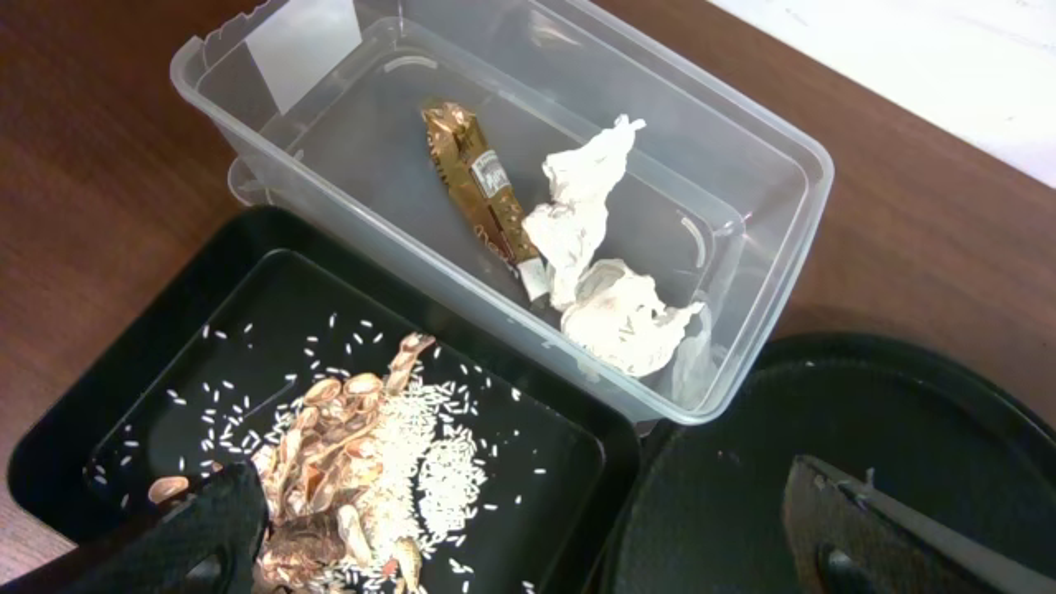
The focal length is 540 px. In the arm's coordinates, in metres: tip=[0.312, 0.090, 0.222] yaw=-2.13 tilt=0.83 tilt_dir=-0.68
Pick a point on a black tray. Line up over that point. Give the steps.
Black tray: at (273, 278)
Going straight down, the gripper lands at: (471, 498)
Gap right in the picture ≈ -0.130 m
Gap up in the picture ≈ 0.128 m
Picture right, in the arm's axes = (cos(yaw), sin(yaw)) = (cos(-2.13), sin(-2.13)) = (-0.531, -0.848)
Picture up, in the arm's axes = (-sin(yaw), cos(yaw)) = (0.848, -0.531)
Move = gap right × picture right + gap up × picture up = -0.130 × (-0.531, -0.848) + 0.128 × (0.848, -0.531) = (0.178, 0.042) m
New position = tip + move = (0.312, 0.090) + (0.178, 0.042) = (0.490, 0.132) m
Length of the move = √(0.178² + 0.042²) = 0.183 m
Lined up before moving (within 0.02 m)? 0.183 ≥ 0.02, so no
